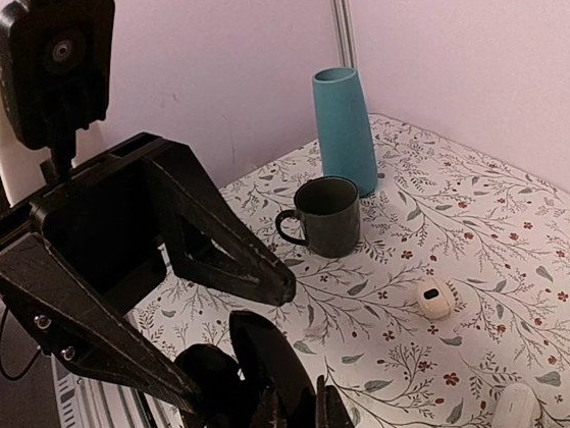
distance camera the spot at [242, 23]
No need to be exact. Answer: Measured from the camera, the spot at [242, 23] is 0.66 m away.
Does the spot at [295, 368] appear closer to the camera than the spot at [427, 239] in this picture? Answer yes or no. Answer: yes
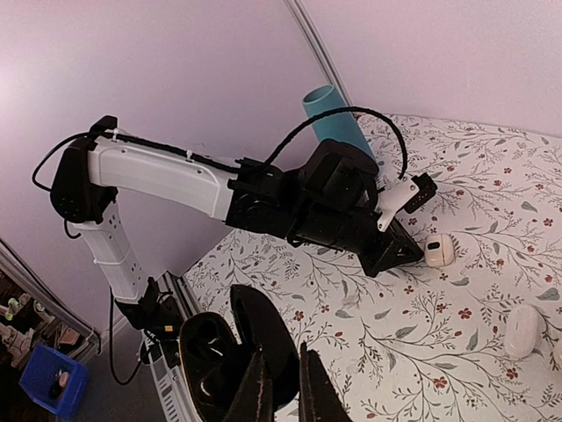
distance camera the spot at [204, 148]
No need to be exact. Answer: Measured from the camera, the spot at [204, 148] is 0.74 m away.
Does the spot at [373, 280] appear closer to the camera than the spot at [412, 125] in this picture? Answer yes or no. Answer: yes
